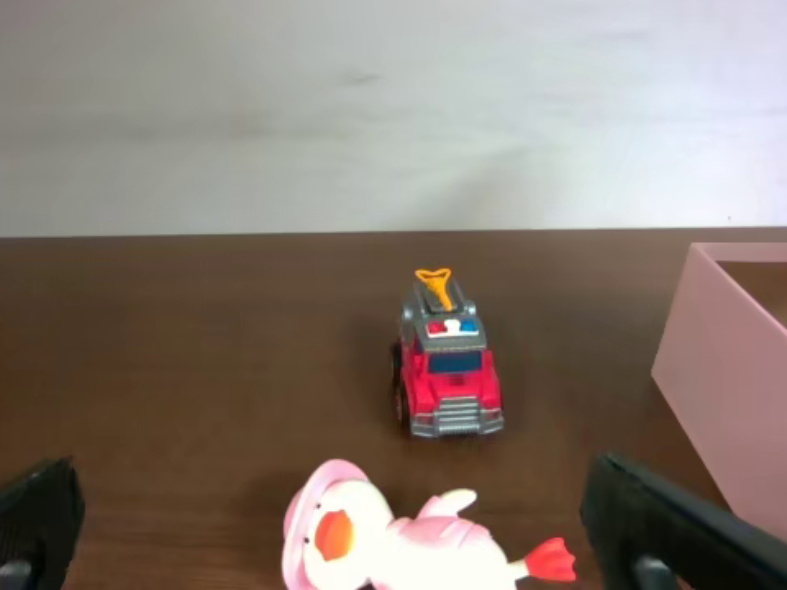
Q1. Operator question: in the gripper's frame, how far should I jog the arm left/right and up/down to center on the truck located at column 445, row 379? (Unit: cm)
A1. 6.7 to the right / 11.7 down

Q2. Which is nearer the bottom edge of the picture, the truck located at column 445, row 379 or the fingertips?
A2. the fingertips

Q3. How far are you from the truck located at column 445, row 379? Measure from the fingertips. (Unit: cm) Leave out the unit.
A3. 24.1

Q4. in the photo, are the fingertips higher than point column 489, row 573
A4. yes

